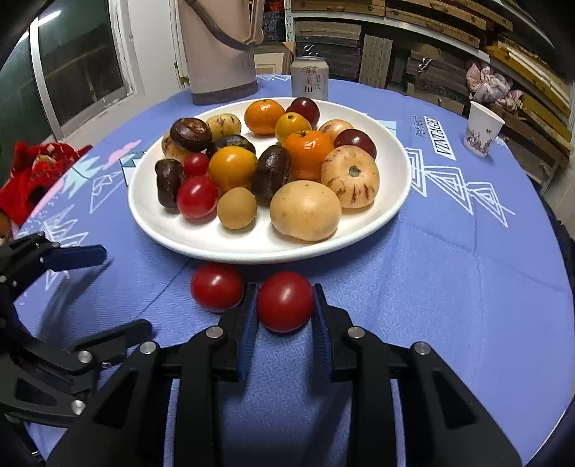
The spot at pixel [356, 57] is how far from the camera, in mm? 893 mm
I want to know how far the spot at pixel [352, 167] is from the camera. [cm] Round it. 14 cm
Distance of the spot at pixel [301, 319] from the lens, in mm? 103 mm
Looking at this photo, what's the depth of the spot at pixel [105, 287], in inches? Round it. 5 in
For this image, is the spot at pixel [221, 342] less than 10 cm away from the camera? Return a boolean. true
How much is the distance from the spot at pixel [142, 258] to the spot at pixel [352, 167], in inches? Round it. 7 in
